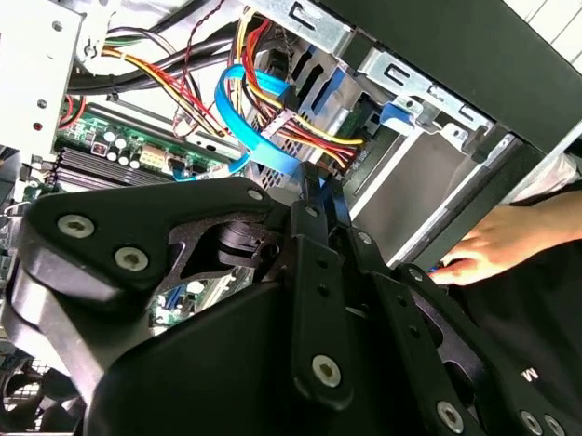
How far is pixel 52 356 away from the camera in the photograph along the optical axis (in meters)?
0.08

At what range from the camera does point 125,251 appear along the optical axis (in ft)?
0.23

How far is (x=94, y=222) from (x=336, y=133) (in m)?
0.14

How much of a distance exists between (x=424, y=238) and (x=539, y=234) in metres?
0.35

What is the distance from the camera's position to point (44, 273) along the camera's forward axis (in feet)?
0.22

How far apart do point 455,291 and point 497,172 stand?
22.51 inches

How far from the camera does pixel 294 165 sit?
16.6 cm

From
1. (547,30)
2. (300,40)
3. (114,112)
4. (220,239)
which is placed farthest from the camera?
(547,30)

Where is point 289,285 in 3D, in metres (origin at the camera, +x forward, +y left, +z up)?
(0.087, 0.000, -0.016)

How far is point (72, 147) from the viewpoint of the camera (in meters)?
0.29

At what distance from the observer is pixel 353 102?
18.4 cm

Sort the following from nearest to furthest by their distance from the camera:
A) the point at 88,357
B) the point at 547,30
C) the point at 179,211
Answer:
the point at 88,357 → the point at 179,211 → the point at 547,30

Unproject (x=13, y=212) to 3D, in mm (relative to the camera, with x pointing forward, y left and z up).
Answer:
(300, 229, 5)

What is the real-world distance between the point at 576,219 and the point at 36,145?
1.932 ft

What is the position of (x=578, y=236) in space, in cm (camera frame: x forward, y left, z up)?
(49.2, -38.8, -2.5)

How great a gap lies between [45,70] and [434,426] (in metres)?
0.16

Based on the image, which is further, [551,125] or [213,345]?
[551,125]

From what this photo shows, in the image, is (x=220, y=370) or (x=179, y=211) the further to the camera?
(x=179, y=211)

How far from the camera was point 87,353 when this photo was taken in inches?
2.49

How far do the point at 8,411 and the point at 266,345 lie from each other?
0.36 metres

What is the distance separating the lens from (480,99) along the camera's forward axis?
0.542 ft

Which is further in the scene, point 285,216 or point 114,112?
point 114,112

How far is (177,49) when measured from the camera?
27.7 centimetres
